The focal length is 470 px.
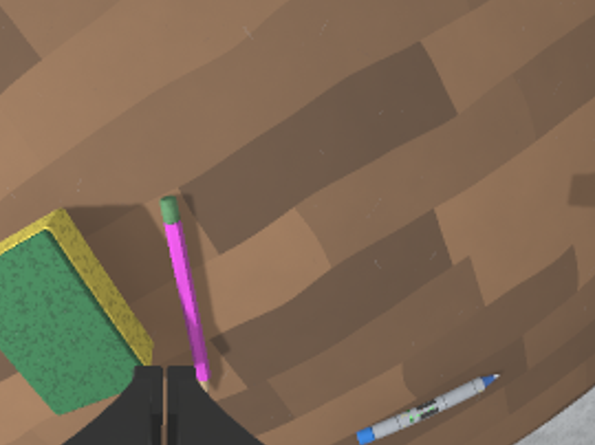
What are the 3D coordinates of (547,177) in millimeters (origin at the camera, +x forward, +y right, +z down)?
(293, 173, -31)

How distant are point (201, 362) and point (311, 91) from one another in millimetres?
170

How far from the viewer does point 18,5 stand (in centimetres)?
18.6

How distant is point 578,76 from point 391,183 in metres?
0.159

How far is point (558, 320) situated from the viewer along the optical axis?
0.346 meters

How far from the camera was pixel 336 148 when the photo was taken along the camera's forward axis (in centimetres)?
25.2

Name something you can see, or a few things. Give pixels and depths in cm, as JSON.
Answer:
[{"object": "marker", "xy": [424, 410], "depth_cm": 33.2}, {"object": "pencil", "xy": [186, 287], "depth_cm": 25.2}, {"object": "sponge", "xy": [56, 313], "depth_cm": 21.0}]

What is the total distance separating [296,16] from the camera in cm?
22.3

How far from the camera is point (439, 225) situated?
0.285 m

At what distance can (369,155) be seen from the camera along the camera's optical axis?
25.8 centimetres

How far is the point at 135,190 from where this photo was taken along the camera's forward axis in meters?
0.235

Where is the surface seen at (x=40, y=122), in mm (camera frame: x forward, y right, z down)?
(210, -128, -53)

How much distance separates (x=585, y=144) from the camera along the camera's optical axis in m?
0.292
